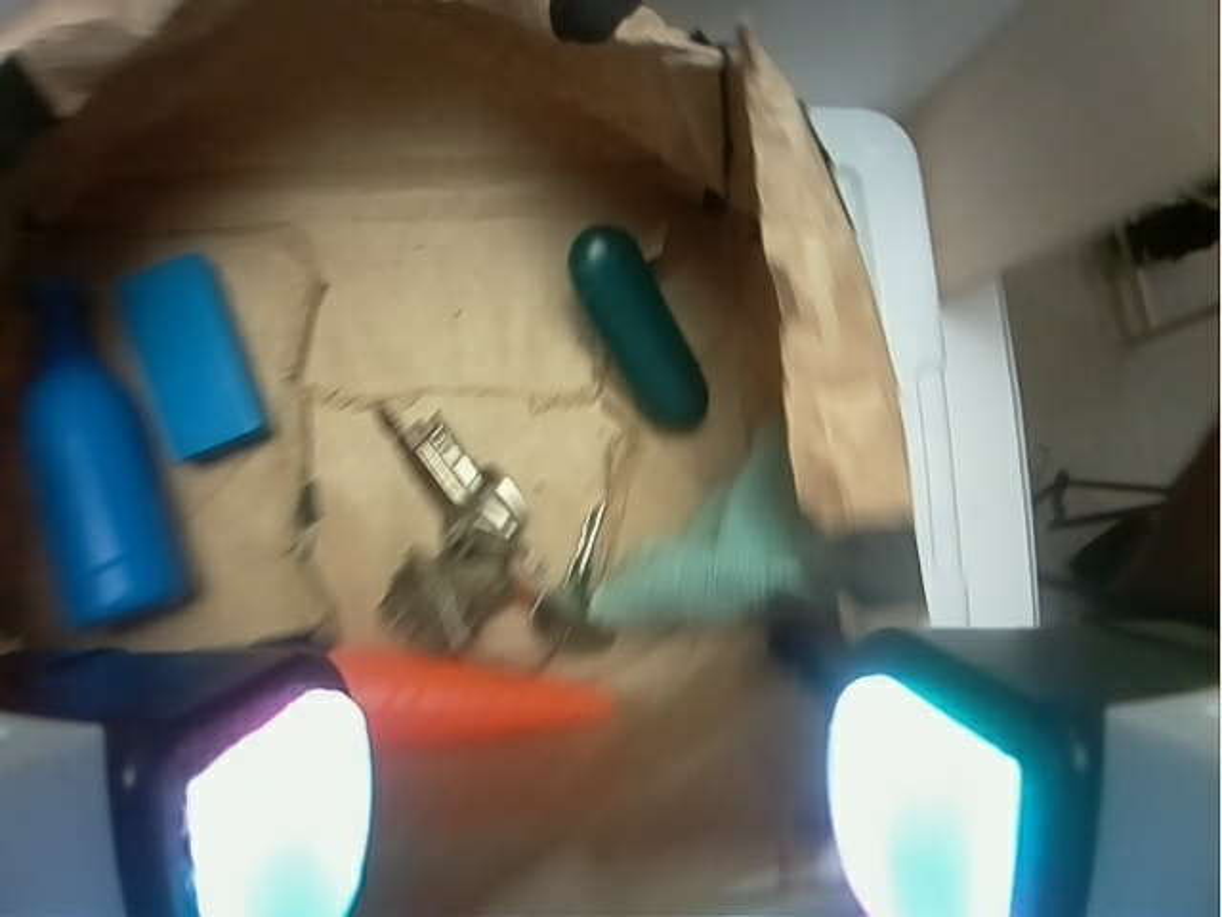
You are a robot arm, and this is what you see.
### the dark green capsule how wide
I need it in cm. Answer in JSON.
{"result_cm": 2.4}

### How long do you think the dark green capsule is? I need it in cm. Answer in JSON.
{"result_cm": 7.4}

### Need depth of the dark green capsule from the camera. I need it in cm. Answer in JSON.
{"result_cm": 20.5}

